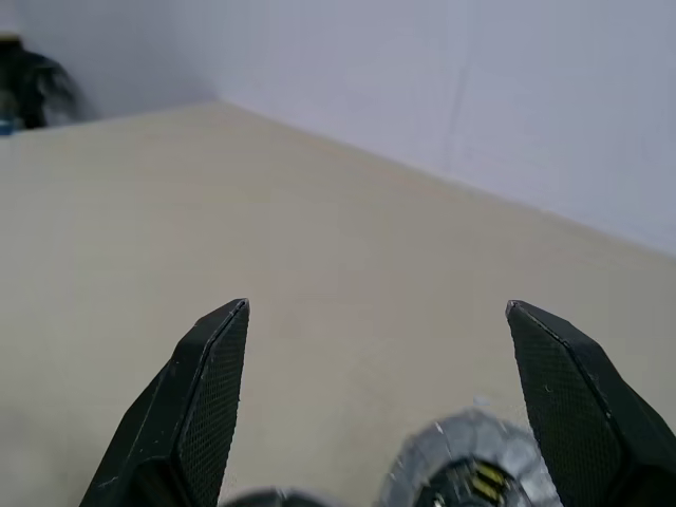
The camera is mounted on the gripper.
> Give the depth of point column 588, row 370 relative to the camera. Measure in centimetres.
Roughly 7 centimetres.
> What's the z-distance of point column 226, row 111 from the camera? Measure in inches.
The camera is 32 inches from point column 226, row 111.
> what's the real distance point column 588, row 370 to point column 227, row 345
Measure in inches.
Around 3 inches.
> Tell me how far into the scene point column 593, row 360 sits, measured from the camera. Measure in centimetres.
It's 8 centimetres away.
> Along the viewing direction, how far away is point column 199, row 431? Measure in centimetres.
I'd say 7 centimetres.
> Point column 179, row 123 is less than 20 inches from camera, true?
No
